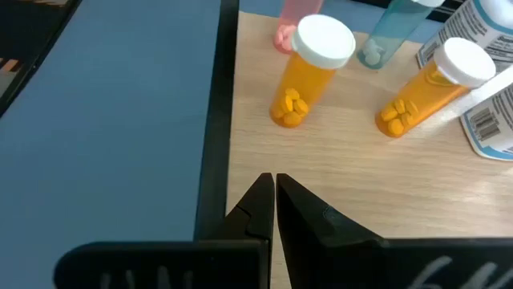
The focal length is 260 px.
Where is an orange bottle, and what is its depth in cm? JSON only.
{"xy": [309, 72], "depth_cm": 12.1}
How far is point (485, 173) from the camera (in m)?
0.17
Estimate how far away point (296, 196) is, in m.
0.08
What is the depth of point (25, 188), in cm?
25.0
